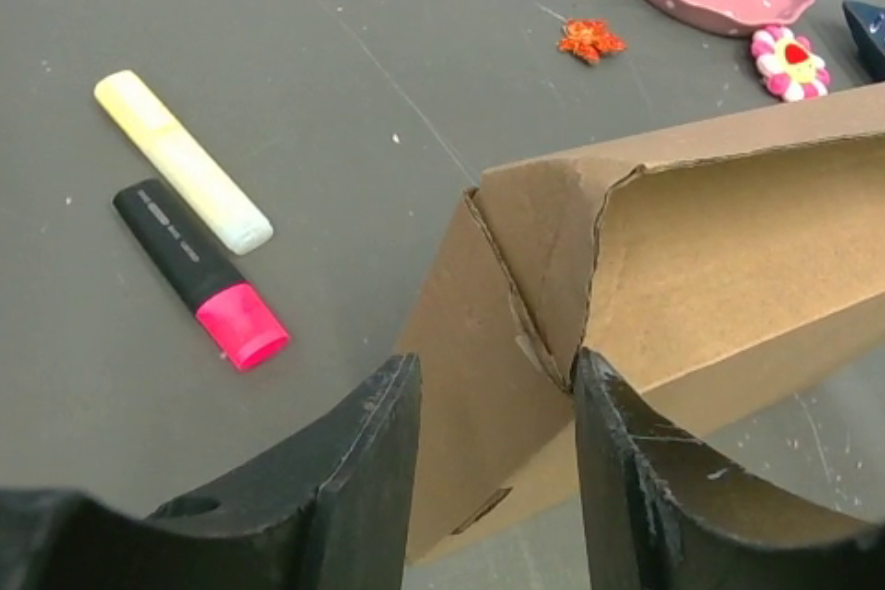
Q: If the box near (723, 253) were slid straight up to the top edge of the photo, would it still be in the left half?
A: no
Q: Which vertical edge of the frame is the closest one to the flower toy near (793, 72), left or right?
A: right
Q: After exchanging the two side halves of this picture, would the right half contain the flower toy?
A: no
